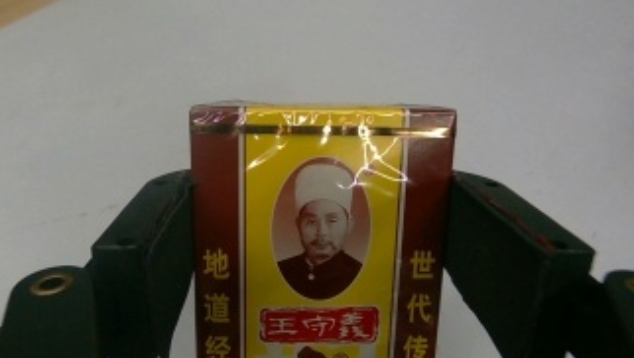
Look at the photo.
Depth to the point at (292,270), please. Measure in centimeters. 9.4 centimeters.
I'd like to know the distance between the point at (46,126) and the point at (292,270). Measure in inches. 7.8 inches.
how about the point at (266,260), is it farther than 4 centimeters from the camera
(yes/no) Yes.
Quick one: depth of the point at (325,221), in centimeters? 9.3 centimeters.
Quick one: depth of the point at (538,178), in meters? 0.204 meters.
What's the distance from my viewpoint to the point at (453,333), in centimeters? 16.7 centimeters.
